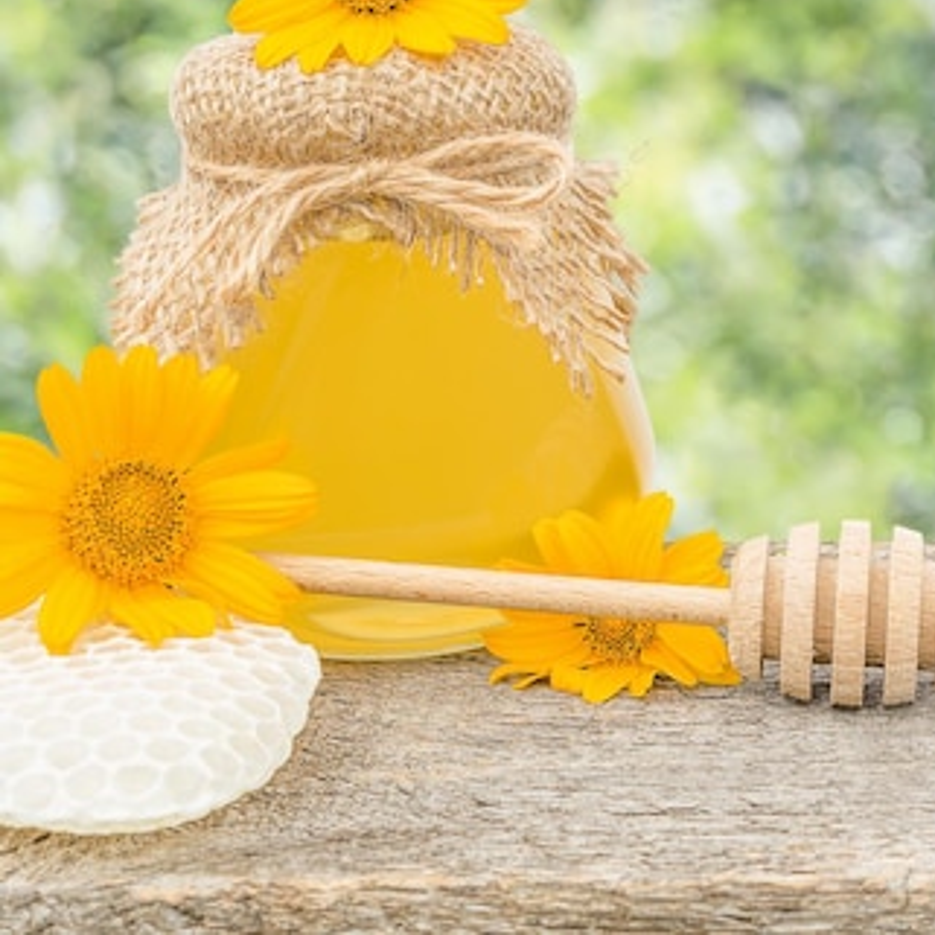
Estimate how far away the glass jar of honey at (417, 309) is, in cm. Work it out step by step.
Endpoints: (386, 55), (382, 661)
True size ≈ 12.2 cm
Size in the image = sqrt((386 - 382)^2 + (661 - 55)^2) = 606 px
Focal length ≈ 5290 px
Distance = focal length * true size / size in the image = 5290 * 12.2 / 606 = 106.5 cm
